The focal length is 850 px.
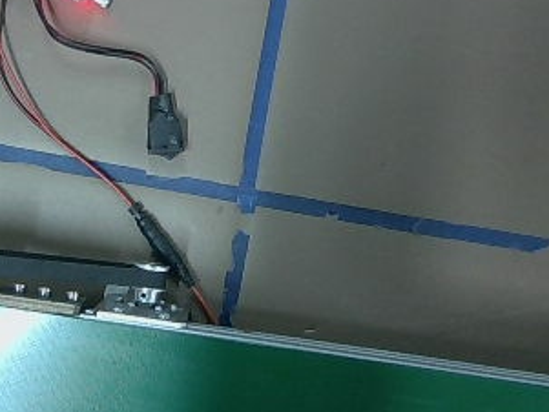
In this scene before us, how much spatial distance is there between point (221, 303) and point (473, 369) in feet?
0.491

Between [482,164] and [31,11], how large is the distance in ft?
0.953

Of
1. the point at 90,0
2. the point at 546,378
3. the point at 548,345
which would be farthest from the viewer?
the point at 548,345

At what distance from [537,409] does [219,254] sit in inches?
7.62

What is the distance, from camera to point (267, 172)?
1.695 ft

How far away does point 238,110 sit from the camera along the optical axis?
0.513 m

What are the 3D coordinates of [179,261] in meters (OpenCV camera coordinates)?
(-0.057, 0.033, 0.509)

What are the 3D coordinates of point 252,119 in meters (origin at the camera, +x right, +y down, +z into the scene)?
(-0.013, -0.053, 0.514)

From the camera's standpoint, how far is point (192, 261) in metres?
0.515

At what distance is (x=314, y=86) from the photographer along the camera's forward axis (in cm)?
51.6

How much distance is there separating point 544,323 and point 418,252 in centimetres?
8.8

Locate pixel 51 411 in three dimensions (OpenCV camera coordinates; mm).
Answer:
(-115, 106, 438)

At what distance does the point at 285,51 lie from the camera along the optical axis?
1.686ft

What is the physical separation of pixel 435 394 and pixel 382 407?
0.028m

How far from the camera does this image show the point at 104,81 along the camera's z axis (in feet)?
1.660

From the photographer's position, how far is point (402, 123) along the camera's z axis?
522 mm

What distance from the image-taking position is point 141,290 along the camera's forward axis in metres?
0.470

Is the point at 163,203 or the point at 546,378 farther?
the point at 163,203

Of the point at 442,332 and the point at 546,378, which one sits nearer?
the point at 546,378

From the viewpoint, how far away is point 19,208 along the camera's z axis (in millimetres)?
506

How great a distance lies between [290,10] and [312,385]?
22.2 cm

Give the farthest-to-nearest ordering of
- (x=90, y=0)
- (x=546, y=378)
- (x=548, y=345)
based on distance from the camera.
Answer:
(x=548, y=345) → (x=90, y=0) → (x=546, y=378)
